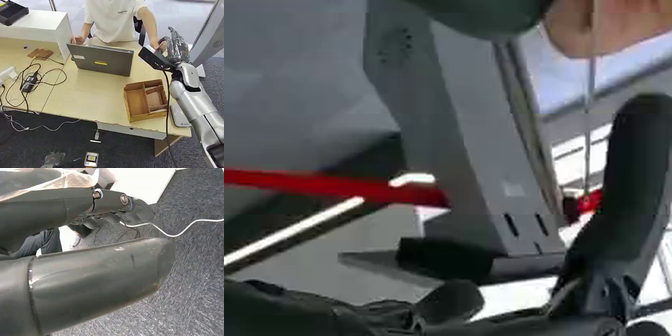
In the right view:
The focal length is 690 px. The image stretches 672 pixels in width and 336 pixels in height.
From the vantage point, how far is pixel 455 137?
4.190 ft

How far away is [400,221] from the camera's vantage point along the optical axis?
11.621 ft

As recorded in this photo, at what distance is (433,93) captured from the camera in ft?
4.342

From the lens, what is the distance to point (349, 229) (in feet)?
12.214

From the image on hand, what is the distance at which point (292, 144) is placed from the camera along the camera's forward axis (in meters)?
3.332

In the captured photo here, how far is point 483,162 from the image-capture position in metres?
1.282

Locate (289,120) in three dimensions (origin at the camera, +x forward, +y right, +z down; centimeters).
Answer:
(304.5, -65.8, -20.1)

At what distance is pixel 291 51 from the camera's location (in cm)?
244.5

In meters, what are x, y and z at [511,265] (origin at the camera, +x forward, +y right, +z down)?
(1.167, 0.112, 0.168)

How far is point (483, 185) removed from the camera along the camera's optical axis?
124.6 cm

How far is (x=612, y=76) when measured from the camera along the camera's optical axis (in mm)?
3460

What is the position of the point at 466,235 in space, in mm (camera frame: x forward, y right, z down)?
(1237, 37, 122)
